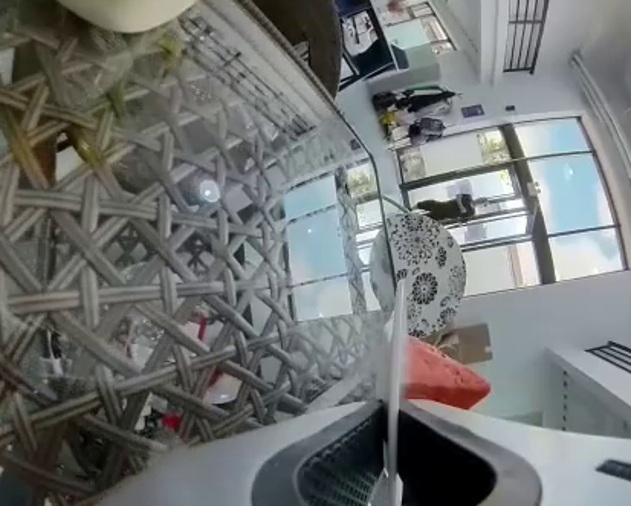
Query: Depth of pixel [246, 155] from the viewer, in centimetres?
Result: roughly 19.5 cm
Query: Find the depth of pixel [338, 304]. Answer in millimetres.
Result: roughly 265 mm
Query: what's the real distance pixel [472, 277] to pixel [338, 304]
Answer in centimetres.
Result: roughly 405.3 cm
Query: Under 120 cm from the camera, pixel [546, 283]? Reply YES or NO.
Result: NO
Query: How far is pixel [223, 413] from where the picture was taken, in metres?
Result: roughly 0.121 m
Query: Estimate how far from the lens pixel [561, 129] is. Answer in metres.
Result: roughly 2.634 m
